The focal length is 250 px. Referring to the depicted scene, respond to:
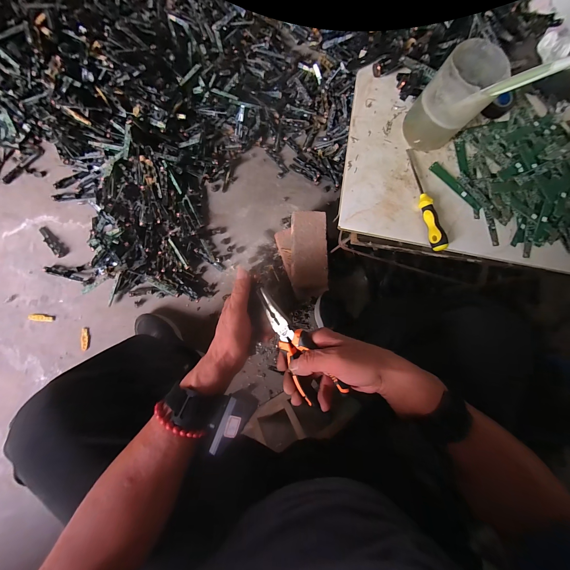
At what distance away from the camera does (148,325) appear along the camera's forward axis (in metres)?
0.665

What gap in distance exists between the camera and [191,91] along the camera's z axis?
28.31 inches

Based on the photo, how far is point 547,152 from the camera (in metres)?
0.365

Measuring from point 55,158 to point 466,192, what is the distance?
0.995 m

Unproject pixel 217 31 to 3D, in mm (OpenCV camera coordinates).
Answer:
(-207, -777, 765)

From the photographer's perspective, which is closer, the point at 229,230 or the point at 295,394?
the point at 295,394

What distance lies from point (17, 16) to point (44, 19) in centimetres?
4.8

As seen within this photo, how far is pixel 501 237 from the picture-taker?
0.382m

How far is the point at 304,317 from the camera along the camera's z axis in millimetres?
778

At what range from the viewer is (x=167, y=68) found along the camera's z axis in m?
0.681

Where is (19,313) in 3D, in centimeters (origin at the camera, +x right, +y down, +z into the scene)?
(-70.4, 7.6, 66.1)

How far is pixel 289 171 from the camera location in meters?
0.799

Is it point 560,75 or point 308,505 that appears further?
point 560,75

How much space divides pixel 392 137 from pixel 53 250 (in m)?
0.859

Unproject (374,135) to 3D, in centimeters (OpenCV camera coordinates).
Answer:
(13.5, -22.5, 37.5)

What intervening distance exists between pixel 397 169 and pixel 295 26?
828mm

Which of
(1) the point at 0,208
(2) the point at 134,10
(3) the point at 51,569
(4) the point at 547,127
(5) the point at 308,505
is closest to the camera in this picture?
(3) the point at 51,569

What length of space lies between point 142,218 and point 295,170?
1.588ft

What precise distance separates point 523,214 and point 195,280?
0.719 meters

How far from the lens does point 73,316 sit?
0.683 metres

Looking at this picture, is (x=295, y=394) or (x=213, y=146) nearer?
(x=295, y=394)

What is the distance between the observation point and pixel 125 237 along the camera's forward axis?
2.257 ft

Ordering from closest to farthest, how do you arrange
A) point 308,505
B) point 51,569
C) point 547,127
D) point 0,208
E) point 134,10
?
1. point 51,569
2. point 308,505
3. point 547,127
4. point 0,208
5. point 134,10
